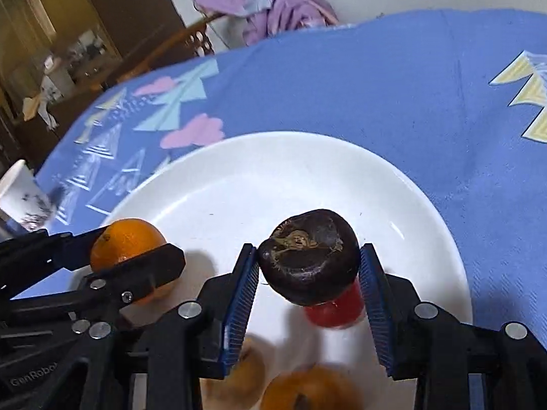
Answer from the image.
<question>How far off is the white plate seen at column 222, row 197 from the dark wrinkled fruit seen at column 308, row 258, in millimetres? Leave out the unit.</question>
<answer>133</answer>
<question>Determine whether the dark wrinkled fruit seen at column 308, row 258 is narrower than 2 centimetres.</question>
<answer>No</answer>
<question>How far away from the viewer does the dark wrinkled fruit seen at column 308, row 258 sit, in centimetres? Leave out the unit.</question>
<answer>11.1</answer>
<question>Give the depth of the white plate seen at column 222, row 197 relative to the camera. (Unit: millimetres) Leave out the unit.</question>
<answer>226</answer>
